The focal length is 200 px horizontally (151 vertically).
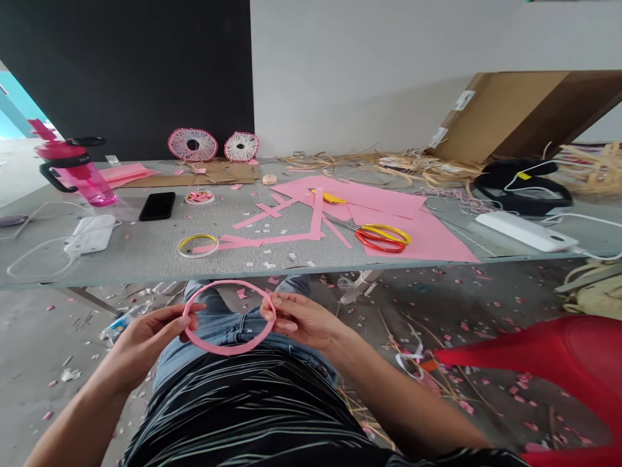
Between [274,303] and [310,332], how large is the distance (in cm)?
7.7

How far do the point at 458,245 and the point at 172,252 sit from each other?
62.9cm

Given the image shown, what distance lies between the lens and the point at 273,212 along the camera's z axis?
553 millimetres

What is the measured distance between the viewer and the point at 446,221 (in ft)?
2.06

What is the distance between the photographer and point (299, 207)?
588 mm

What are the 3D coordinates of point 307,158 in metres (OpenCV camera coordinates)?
(-0.023, -0.462, 0.972)

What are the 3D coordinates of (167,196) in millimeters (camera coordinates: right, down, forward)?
(-447, -156, 560)

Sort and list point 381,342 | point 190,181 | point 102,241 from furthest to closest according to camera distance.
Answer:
point 381,342 > point 190,181 > point 102,241

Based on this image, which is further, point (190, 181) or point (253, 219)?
point (190, 181)

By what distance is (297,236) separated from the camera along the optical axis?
18.89 inches

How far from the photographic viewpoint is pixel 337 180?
2.577 feet

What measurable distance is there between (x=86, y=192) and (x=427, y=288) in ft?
6.07

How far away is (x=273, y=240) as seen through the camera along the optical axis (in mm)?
457

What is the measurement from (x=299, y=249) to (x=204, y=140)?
0.79 metres

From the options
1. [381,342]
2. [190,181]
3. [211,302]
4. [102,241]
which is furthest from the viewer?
[381,342]

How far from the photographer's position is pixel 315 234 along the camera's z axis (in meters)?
0.49

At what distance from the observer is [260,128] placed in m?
0.88

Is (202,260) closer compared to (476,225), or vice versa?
(202,260)

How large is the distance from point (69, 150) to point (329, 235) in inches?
26.03

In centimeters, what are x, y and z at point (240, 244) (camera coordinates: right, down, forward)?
(-15.5, 3.2, 42.8)

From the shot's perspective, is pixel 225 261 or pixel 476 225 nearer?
pixel 225 261

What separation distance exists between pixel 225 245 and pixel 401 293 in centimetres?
134.5

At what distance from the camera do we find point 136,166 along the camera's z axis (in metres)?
0.74
